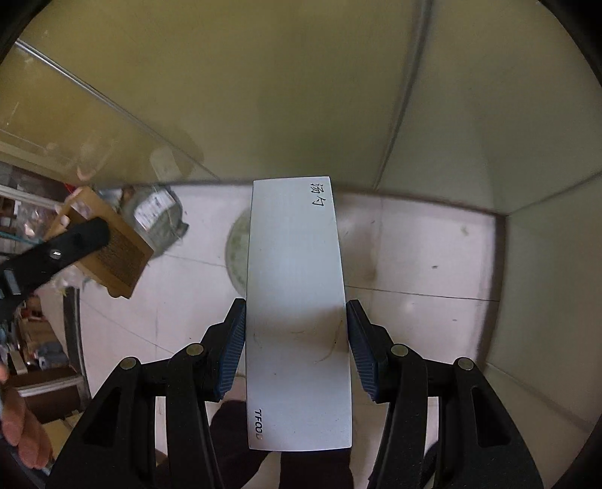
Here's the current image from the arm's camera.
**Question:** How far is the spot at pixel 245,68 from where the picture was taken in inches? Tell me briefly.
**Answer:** It's about 5.9 inches away.

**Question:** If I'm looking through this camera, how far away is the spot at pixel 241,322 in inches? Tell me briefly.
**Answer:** Somewhere near 3.9 inches.

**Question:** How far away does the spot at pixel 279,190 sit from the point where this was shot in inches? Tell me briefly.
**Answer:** That's 5.1 inches.

